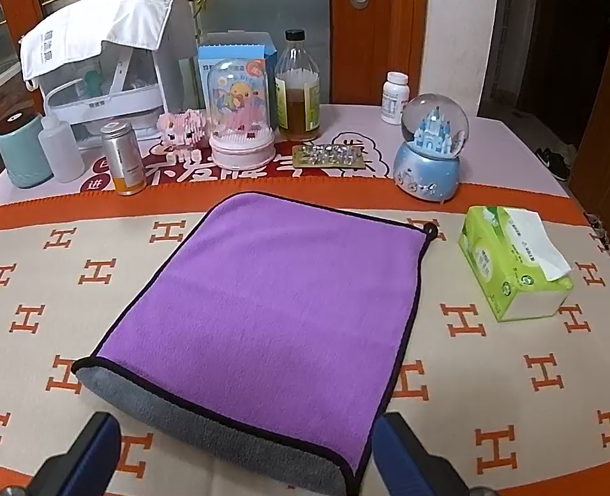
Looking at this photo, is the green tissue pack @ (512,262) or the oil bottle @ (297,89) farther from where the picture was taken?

The oil bottle is further away.

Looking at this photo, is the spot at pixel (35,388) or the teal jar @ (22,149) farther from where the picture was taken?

The teal jar @ (22,149) is further away.

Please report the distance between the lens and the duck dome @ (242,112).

59.1 cm, roughly.

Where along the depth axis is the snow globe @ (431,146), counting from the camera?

The snow globe @ (431,146) sits about 53.3 cm away.

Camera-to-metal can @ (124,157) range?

About 53.1 cm from the camera.

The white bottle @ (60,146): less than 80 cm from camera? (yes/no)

yes

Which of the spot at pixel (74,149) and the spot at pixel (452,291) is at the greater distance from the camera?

The spot at pixel (74,149) is deeper.

